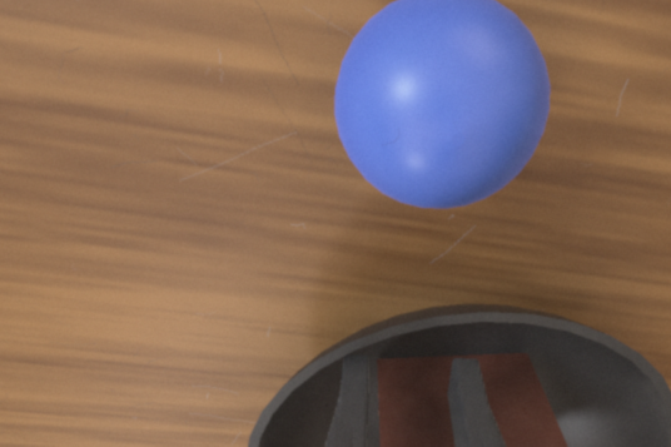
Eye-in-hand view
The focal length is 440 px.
Query: Could you work out the full three-part move from my fingertips to the ball?
a. right: 2 millimeters, then up: 80 millimeters, then back: 14 millimeters
b. right: 2 millimeters, then down: 80 millimeters, then back: 14 millimeters
Result: a. right: 2 millimeters, then up: 80 millimeters, then back: 14 millimeters
Query: Could you work out the full three-part move from my fingertips to point <140, 85>?
a. left: 67 millimeters, then down: 73 millimeters, then forward: 24 millimeters
b. right: 67 millimeters, then down: 73 millimeters, then forward: 24 millimeters
c. left: 67 millimeters, then up: 73 millimeters, then forward: 24 millimeters
d. right: 67 millimeters, then up: 73 millimeters, then forward: 24 millimeters
Result: c. left: 67 millimeters, then up: 73 millimeters, then forward: 24 millimeters
Query: Could you work out the full three-part move from my fingertips to point <15, 69>?
a. left: 96 millimeters, then down: 77 millimeters, then forward: 23 millimeters
b. right: 96 millimeters, then down: 77 millimeters, then forward: 23 millimeters
c. left: 96 millimeters, then up: 77 millimeters, then forward: 23 millimeters
d. right: 96 millimeters, then up: 77 millimeters, then forward: 23 millimeters
Result: c. left: 96 millimeters, then up: 77 millimeters, then forward: 23 millimeters
Query: Could you work out the full three-part move from my fingertips to point <309, 41>?
a. right: 25 millimeters, then up: 82 millimeters, then forward: 26 millimeters
b. left: 25 millimeters, then up: 82 millimeters, then forward: 26 millimeters
c. left: 25 millimeters, then down: 82 millimeters, then forward: 26 millimeters
d. right: 25 millimeters, then down: 82 millimeters, then forward: 26 millimeters
Result: b. left: 25 millimeters, then up: 82 millimeters, then forward: 26 millimeters
Query: The bowl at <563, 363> is on the left or the right of the end effector?
a. right
b. left
Result: a. right
Query: Forward gap along the gripper's axis between gripper tips and the bowl? Answer in millimeters.
Result: 21 millimeters
